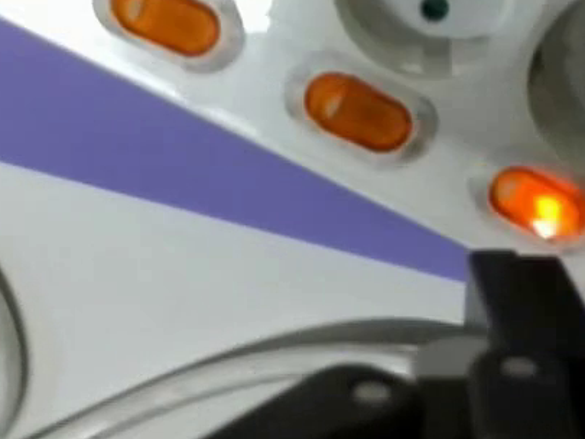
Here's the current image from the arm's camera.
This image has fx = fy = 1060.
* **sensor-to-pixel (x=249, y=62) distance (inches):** 8
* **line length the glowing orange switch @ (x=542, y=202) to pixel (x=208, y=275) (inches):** 4
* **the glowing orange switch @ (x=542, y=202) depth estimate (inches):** 8
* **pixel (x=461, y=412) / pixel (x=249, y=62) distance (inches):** 4
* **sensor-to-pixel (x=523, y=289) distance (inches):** 6
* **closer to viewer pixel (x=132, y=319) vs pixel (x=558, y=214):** pixel (x=558, y=214)
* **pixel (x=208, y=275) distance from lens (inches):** 11
